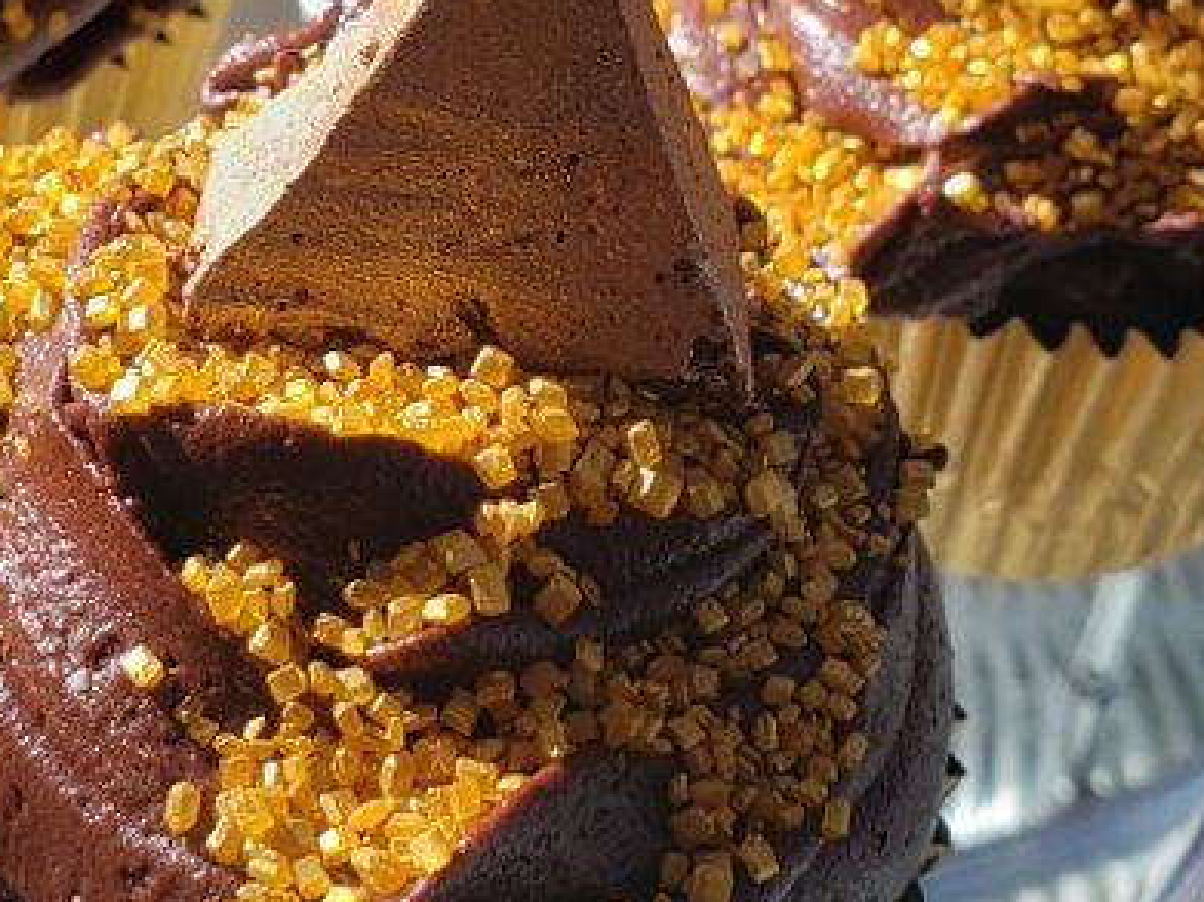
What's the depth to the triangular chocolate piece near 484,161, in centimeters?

23.6 cm

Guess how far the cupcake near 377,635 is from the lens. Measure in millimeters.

237 mm

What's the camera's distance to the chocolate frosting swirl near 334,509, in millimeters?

240 mm

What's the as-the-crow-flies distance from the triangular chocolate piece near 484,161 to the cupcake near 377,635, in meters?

0.032 m

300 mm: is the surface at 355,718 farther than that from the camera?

No

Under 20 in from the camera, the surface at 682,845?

Yes

